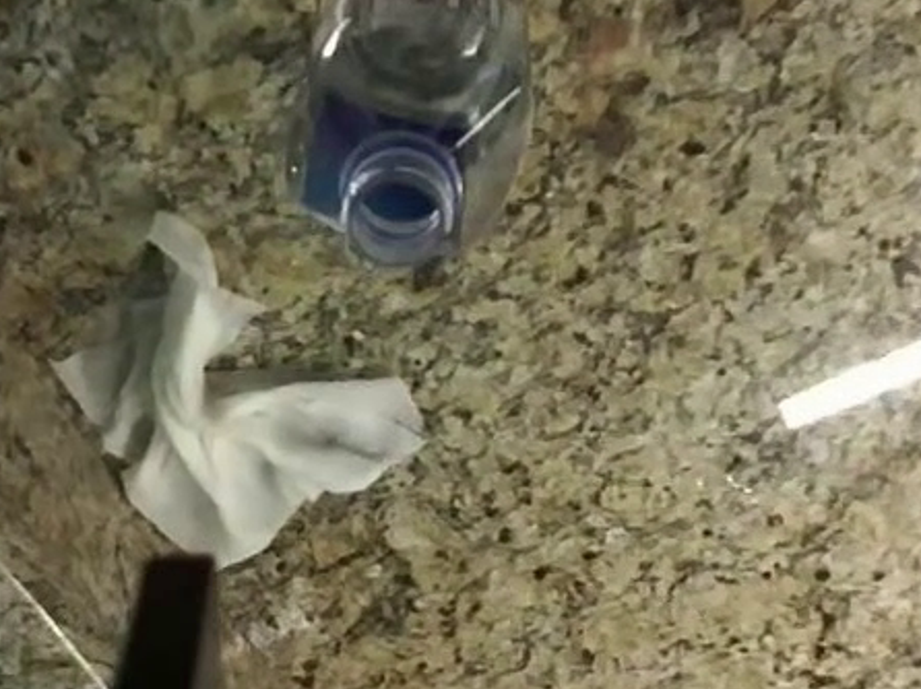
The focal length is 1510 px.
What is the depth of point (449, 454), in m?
0.626
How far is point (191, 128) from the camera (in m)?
0.553
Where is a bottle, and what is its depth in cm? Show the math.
Location: (428, 69)
Endpoints: (308, 69), (532, 110)
Span in pixels = √((532 - 308)² + (110 - 69)²) = 228 px
Real span ≈ 7.0 cm
Depth = focal length × real span / span in pixels = 1510 × 7.0 / 228 = 46.4 cm
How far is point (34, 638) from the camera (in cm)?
53.5
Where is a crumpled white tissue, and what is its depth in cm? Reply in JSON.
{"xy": [234, 430], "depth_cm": 60.5}
